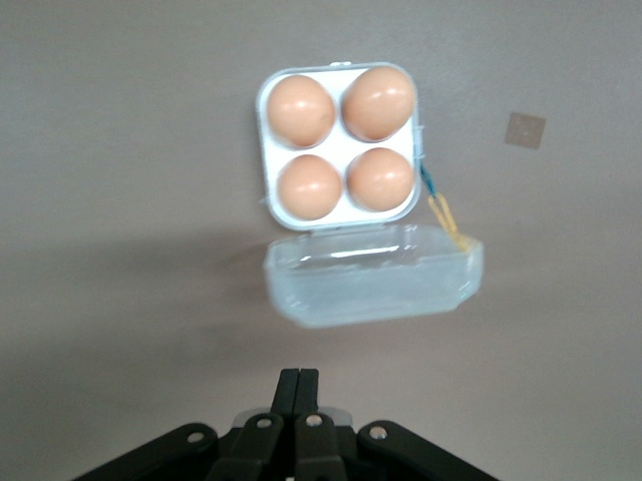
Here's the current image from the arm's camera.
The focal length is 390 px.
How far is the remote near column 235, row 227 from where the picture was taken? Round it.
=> This image doesn't seem to have a remote in it.
Is the box near column 266, row 150 nearer the camera than the point at column 285, row 356, or is it the reverse?
=> The box near column 266, row 150
